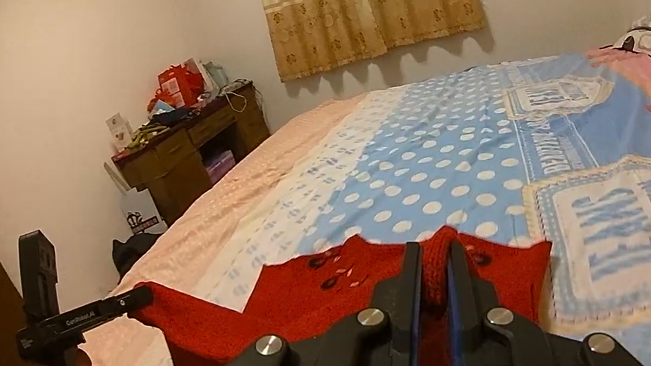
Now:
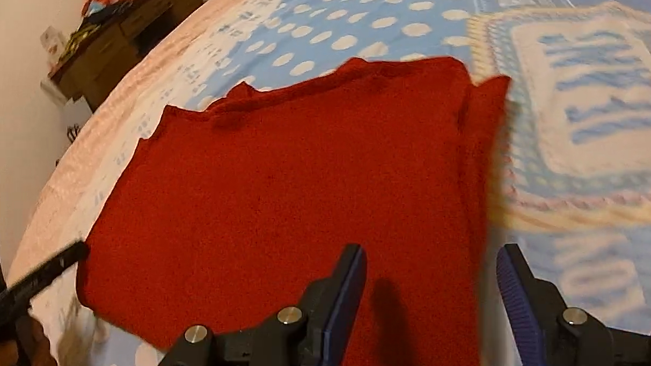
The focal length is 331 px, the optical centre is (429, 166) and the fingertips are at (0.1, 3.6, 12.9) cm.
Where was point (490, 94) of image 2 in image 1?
[540, 254]
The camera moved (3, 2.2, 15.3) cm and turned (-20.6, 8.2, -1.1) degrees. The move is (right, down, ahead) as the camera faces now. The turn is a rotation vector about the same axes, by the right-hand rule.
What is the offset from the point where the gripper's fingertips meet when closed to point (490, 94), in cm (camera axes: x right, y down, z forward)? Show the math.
Match in image 1: (540, 254)
Lens distortion: too large to triangulate
Depth ≈ 22.0 cm
Right of the camera ≈ 4.2 cm
Down from the camera ≈ -4.9 cm
From the fingertips = (right, down, depth) - fingertips = (4.2, -4.9, 22.0) - (0.1, 3.6, 12.9) = (4.1, -8.5, 9.1) cm
Is that point where the fingertips would close? no
